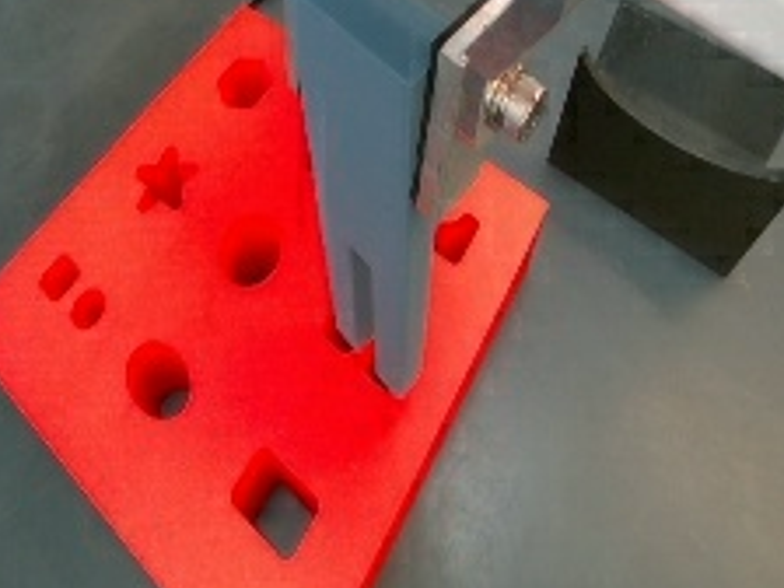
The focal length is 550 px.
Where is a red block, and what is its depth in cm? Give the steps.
Location: (187, 267)
Edges: (54, 218), (429, 463)
Apparent span = √((429 − 54)² + (463 − 218)²) = 448 px
Real span ≈ 22.9 cm
Depth = focal length × real span / apparent span = 550 × 22.9 / 448 = 28.1 cm
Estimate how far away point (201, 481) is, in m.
0.246
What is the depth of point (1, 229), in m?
0.352
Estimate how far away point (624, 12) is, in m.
0.379
